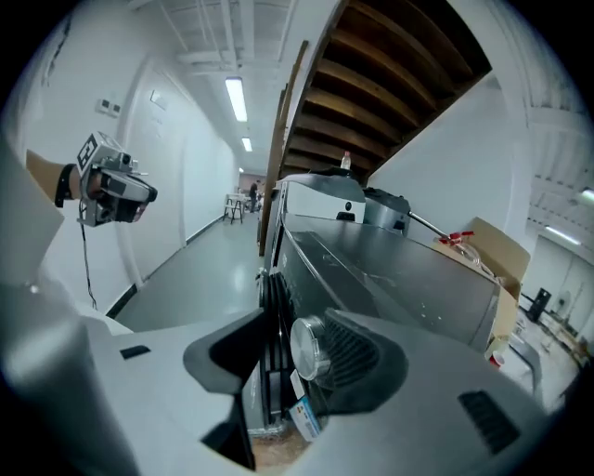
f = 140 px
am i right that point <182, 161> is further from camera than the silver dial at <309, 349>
yes

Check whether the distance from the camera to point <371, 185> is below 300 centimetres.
yes

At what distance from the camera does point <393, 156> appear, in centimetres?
About 131.9 centimetres.

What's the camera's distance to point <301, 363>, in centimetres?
I'd estimate 11.6 centimetres.

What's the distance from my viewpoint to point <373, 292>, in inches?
About 5.0 inches from the camera.

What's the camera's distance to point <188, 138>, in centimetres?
132.5 centimetres.

